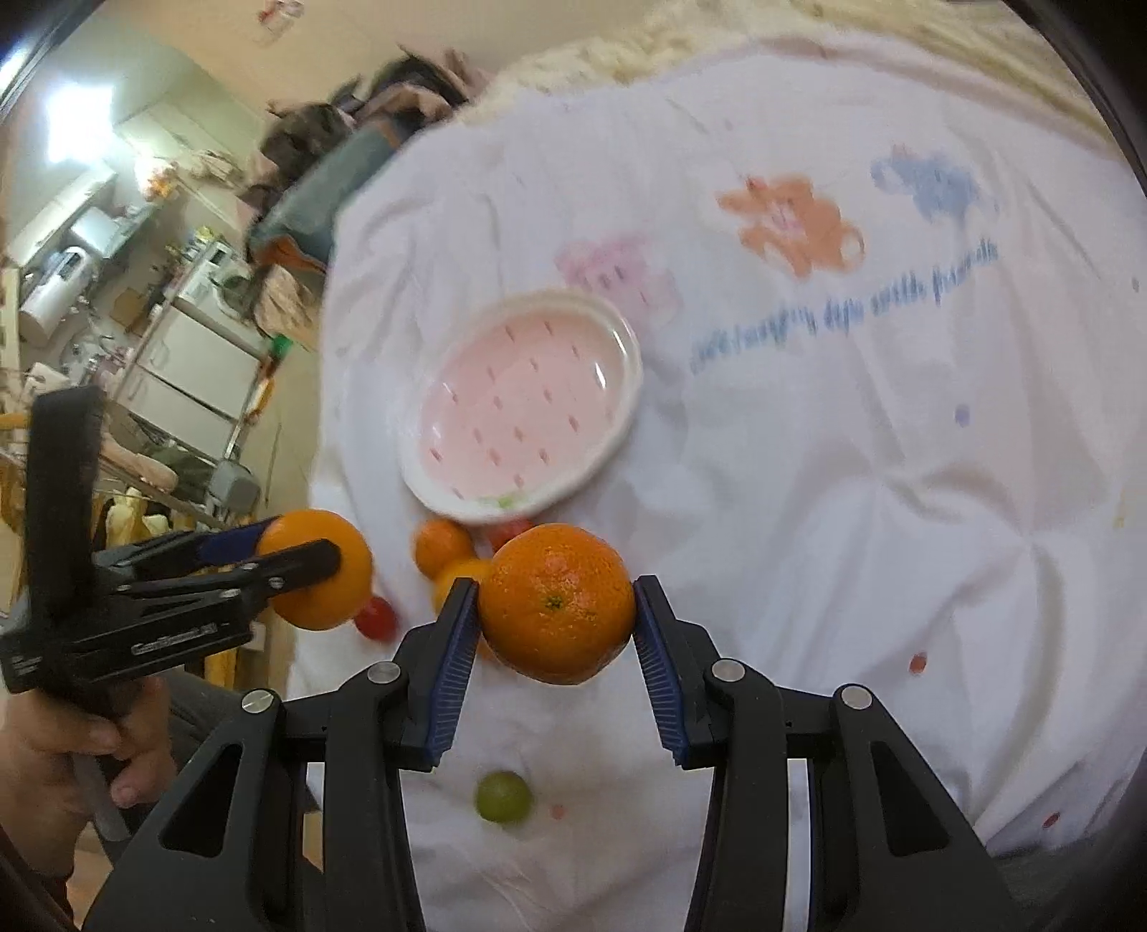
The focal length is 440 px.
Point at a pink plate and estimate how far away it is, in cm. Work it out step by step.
Position in the image: (527, 402)
Edge pixels: (425, 504), (617, 312)
Apparent size = √((617 − 425)² + (504 − 312)²) = 272 px
Real size ≈ 19.5 cm
Distance from the camera = focal length × real size ÷ apparent size = 440 × 19.5 ÷ 272 = 31.5 cm
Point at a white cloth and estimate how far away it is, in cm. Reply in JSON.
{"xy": [878, 470], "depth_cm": 19.4}
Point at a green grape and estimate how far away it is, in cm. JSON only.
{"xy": [503, 797], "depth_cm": 18.7}
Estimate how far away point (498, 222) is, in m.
0.45
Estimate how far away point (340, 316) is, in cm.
48.4
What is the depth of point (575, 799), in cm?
18.3
